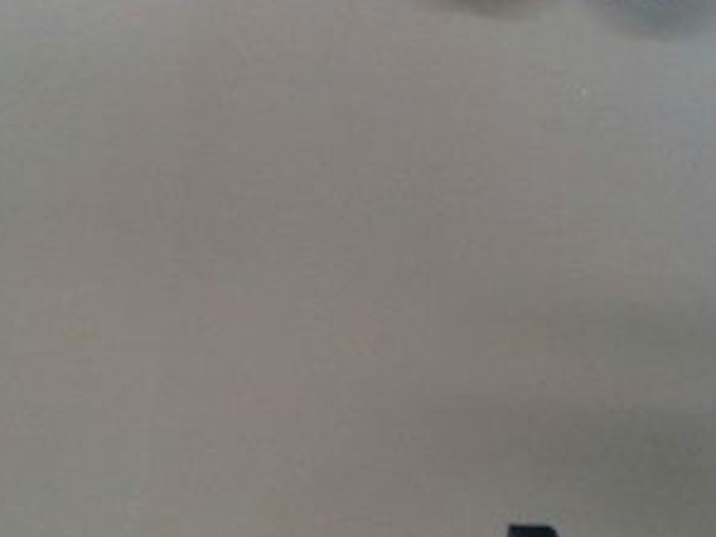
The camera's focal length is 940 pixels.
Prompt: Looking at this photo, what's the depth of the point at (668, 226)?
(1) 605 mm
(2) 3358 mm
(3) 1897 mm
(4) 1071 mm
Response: 1

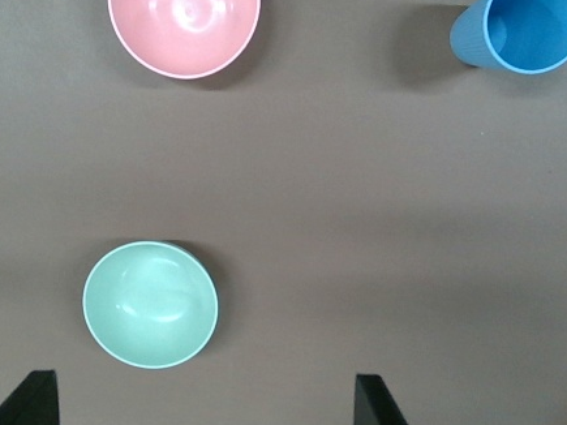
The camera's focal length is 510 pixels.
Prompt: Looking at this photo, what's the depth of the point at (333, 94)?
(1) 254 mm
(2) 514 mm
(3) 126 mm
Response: 2

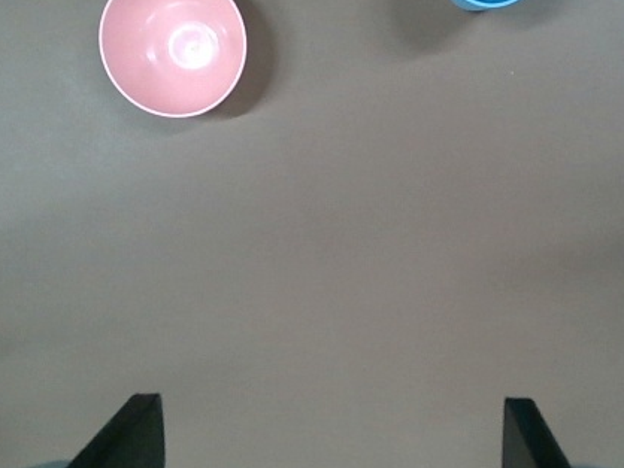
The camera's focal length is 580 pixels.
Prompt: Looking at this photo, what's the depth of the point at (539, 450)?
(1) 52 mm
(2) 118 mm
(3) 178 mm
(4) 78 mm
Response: 2

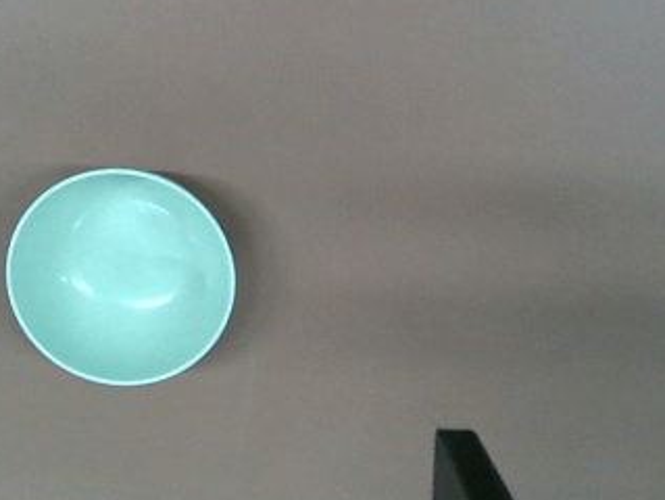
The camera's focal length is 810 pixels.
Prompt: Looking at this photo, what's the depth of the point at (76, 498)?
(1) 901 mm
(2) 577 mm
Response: 2

